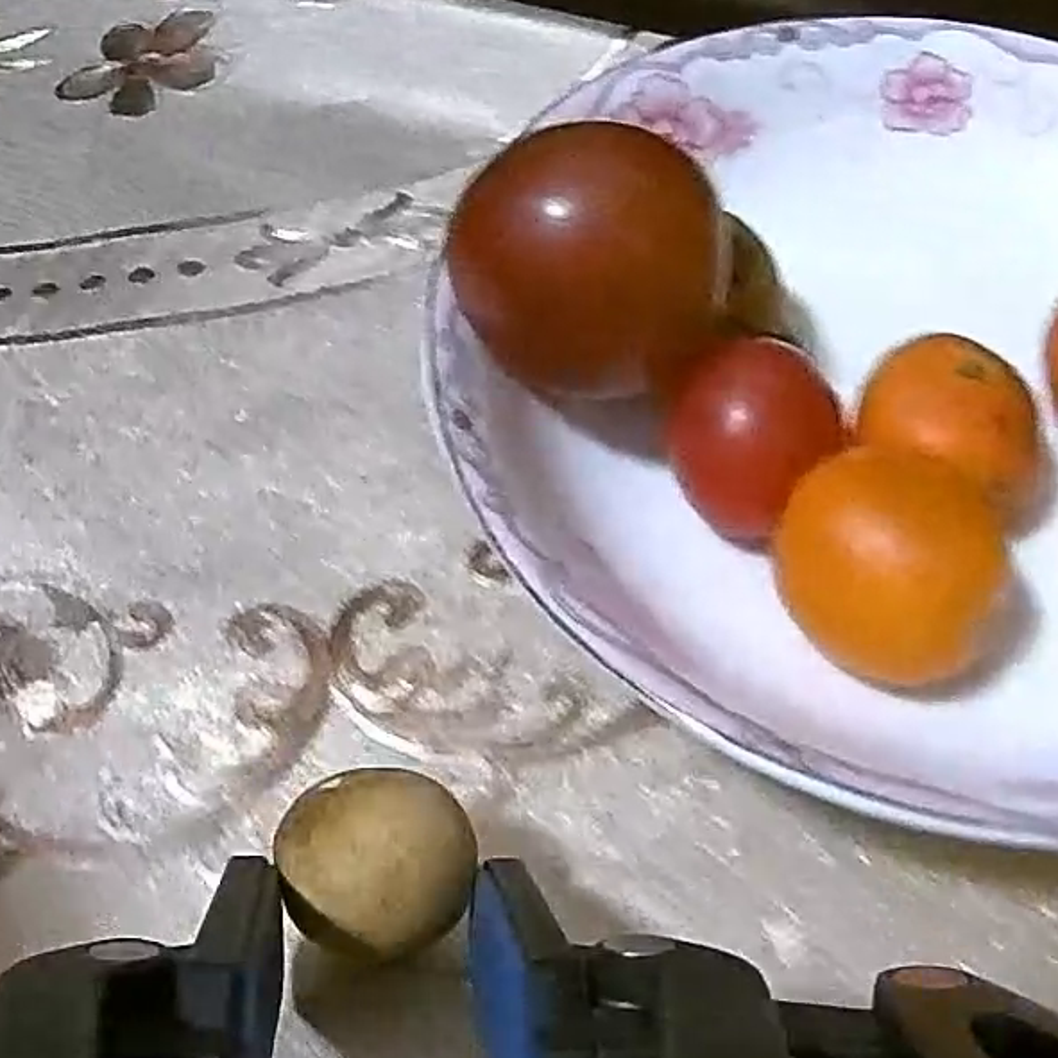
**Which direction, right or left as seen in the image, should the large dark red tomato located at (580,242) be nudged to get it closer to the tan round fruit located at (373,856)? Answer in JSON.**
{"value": "left"}

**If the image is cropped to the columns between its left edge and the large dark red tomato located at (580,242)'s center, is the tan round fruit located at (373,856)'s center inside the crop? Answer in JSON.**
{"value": "yes"}

